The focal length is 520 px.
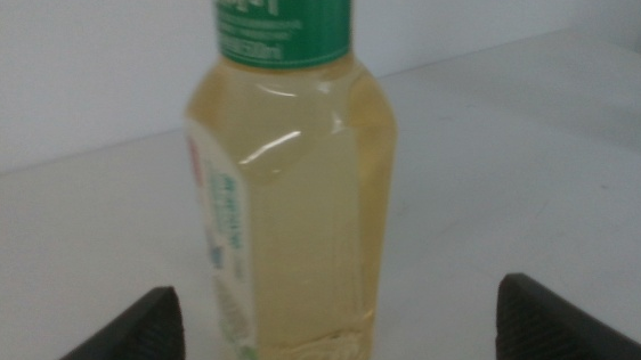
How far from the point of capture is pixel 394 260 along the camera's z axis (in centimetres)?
29.8

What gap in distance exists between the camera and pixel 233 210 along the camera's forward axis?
7.25 inches

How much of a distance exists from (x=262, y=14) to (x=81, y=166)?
0.821 feet

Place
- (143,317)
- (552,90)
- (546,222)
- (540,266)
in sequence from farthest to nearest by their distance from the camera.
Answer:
(552,90) > (546,222) > (540,266) > (143,317)

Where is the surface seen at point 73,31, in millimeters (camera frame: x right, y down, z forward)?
(-164, -99, 348)

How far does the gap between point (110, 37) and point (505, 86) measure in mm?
346

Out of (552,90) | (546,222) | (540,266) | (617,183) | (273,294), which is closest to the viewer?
(273,294)

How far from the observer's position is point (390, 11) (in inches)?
18.07

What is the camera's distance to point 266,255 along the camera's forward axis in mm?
189

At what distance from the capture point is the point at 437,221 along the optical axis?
0.327 metres

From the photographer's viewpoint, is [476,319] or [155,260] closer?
[476,319]

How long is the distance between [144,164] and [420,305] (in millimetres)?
230

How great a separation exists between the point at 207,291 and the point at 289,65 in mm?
139

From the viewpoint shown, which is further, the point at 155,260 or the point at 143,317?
the point at 155,260

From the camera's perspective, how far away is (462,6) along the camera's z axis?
49.8cm

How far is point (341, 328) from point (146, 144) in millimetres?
252

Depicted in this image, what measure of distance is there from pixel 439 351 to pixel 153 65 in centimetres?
28.2

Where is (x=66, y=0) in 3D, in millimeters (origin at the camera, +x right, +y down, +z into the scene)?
(-163, -115, 336)

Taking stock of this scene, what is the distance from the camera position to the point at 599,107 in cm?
45.0

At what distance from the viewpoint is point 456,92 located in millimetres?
480

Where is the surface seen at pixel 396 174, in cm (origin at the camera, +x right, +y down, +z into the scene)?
(5.5, -0.4, 37.1)

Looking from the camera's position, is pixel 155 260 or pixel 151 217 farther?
pixel 151 217

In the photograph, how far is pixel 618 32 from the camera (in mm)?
640
